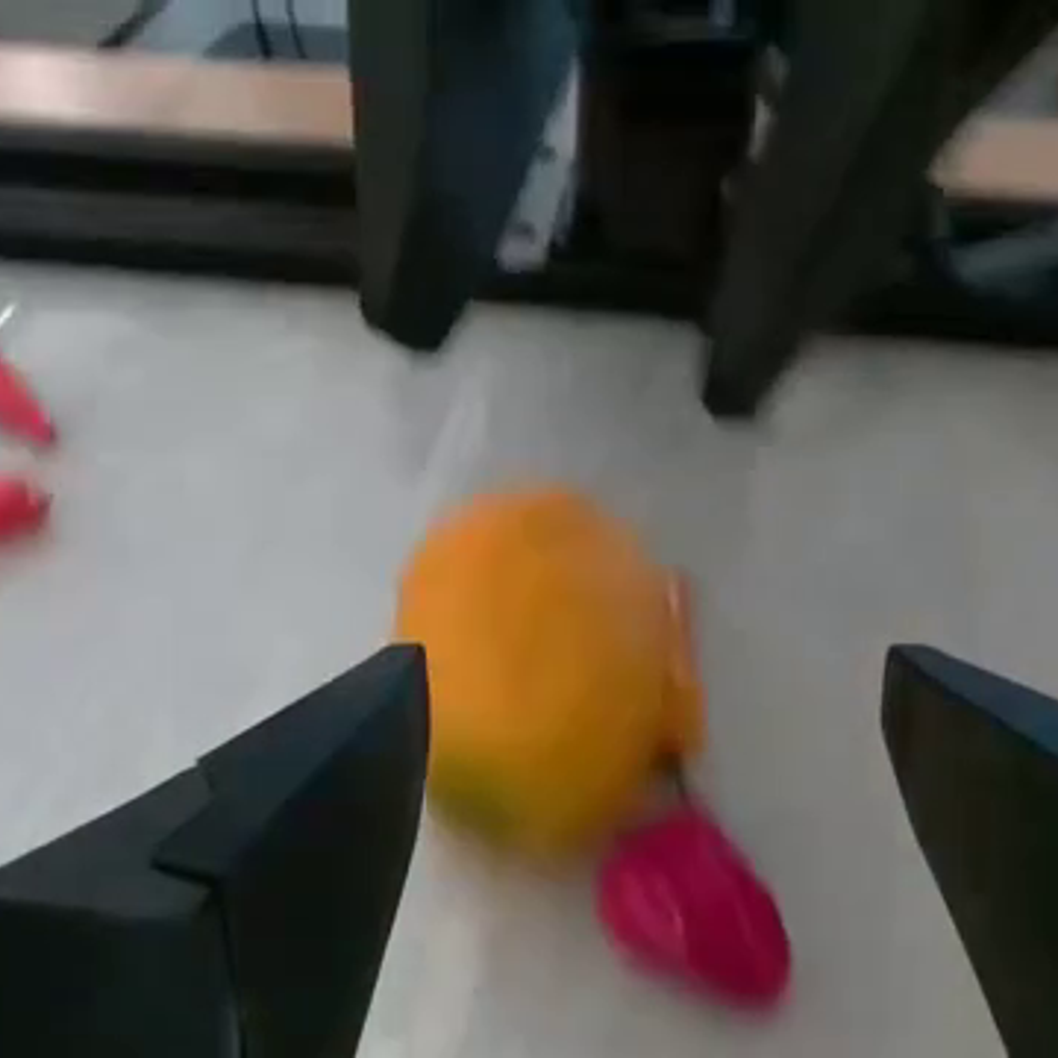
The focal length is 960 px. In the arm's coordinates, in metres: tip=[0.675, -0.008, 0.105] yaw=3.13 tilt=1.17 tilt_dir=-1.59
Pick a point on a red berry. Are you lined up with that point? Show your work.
Red berry: at (692, 900)
Where the gripper would land if lowered straight down: (624, 998)
Offset right in the picture ≈ 0.011 m
Offset up in the picture ≈ 0.010 m
Picture right, in the arm's axes = (cos(yaw), sin(yaw)) = (cos(3.13), sin(3.13)) = (-1.000, 0.012)
Picture up, in the arm's axes = (-sin(yaw), cos(yaw)) = (-0.012, -1.000)
Move = offset right × picture right + offset up × picture up = 0.011 × (-1.000, 0.012) + 0.010 × (-0.012, -1.000) = (-0.011, -0.010) m
New position = tip + move = (0.675, -0.008) + (-0.011, -0.010) = (0.664, -0.018) m
Distance to move = √((-0.011)² + (-0.010)²) = 0.015 m
Lined up (within 0.02 m)? 0.015 < 0.02, so yes
